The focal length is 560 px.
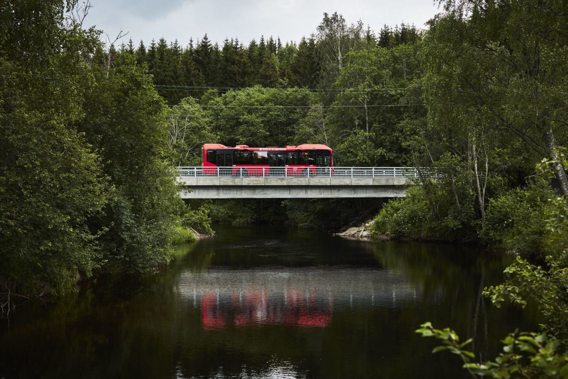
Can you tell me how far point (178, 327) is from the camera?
17625 mm

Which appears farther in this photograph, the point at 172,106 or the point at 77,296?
the point at 172,106

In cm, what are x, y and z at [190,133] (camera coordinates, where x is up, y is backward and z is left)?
(611, -6116, 1014)

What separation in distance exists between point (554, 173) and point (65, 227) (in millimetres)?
15285

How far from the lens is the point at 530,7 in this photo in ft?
65.3

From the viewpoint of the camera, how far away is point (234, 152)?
50.2 meters

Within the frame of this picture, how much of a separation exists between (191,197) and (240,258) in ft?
27.9

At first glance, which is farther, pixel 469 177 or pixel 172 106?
pixel 172 106

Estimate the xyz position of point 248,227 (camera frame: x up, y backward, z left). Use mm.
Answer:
(-3998, -58875, 3700)

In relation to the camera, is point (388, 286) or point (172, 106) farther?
point (172, 106)

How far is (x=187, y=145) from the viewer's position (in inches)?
2325

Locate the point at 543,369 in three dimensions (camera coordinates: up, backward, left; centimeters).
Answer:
(-166, -519, -240)

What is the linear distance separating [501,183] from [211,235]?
23.1m

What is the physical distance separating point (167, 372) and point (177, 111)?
48.1 metres

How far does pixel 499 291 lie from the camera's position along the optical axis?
8.88 m

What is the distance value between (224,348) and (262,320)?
3.20 m

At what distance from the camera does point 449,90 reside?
2380 cm

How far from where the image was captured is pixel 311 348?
15.3 m

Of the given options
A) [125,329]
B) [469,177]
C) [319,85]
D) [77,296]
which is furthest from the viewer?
[319,85]

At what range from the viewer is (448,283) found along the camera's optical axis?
25.0 metres

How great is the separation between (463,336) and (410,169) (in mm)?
27104

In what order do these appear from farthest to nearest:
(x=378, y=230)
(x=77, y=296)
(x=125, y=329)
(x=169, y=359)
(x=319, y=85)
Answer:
1. (x=319, y=85)
2. (x=378, y=230)
3. (x=77, y=296)
4. (x=125, y=329)
5. (x=169, y=359)

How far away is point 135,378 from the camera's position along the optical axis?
13.2 metres
